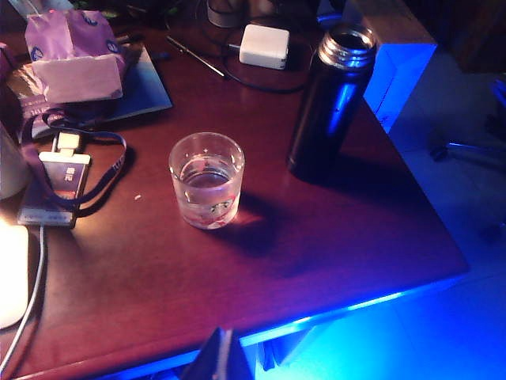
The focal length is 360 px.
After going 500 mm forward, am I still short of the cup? Nope
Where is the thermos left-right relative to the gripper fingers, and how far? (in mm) 79 mm to the right or so.
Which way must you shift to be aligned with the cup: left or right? Confirmed: left.
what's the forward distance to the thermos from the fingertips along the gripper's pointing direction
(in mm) I'd say 312 mm.
